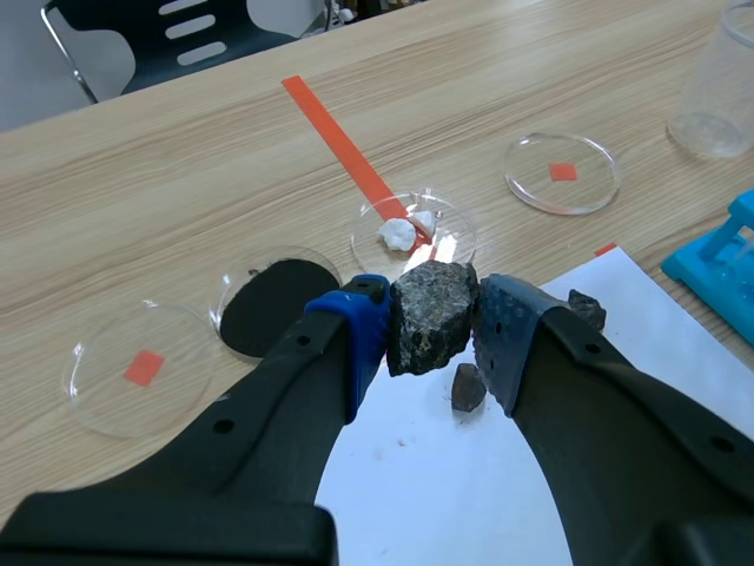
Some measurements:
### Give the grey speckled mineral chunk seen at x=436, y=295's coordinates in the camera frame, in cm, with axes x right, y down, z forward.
(1.7, 0.1, 13.9)

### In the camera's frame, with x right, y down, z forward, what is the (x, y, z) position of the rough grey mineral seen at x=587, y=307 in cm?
(12.4, 0.9, 27.8)

